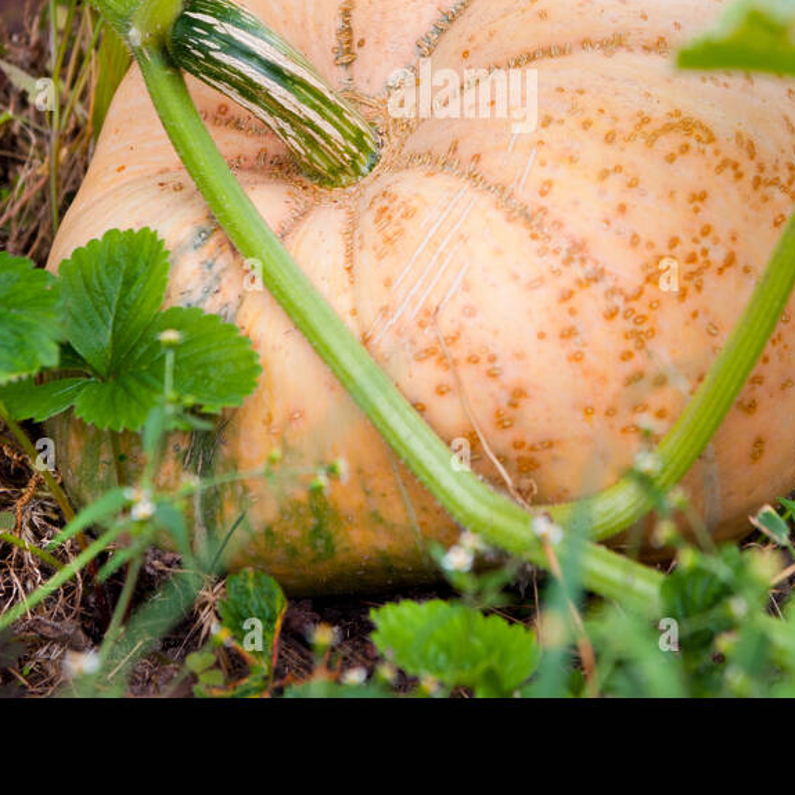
Give the 3D distance separating the pumpkin located at 490,227 and the pumpkin stem located at 274,87. Approx. 12 cm.
What does the pumpkin stem located at 274,87 measure across? Approx. 3 cm.
i need the depth for the pumpkin located at 490,227 Approx. 90 cm.
